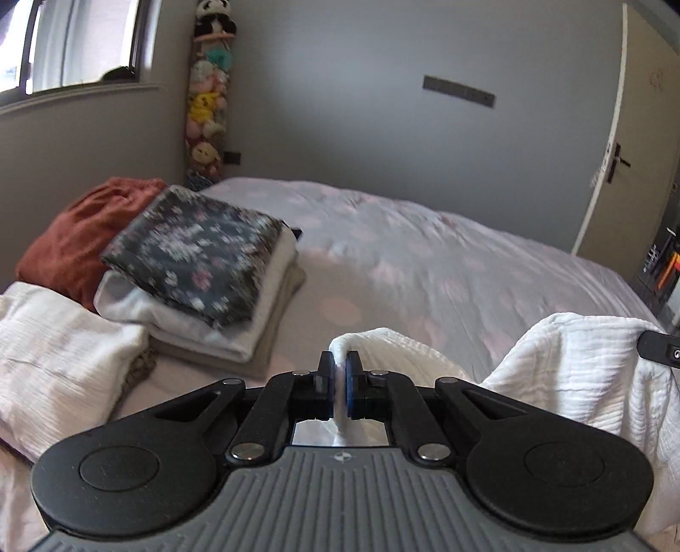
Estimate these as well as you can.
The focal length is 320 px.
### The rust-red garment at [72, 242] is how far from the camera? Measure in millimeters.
approx. 371 millimeters

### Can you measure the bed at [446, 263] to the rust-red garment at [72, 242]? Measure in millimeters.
approx. 801 millimeters

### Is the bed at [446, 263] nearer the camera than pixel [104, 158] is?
yes

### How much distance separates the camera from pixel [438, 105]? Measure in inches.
approx. 60.7 inches

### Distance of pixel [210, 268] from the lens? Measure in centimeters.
approx. 37.6 centimeters

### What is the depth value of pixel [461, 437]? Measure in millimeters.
approx. 71 millimeters

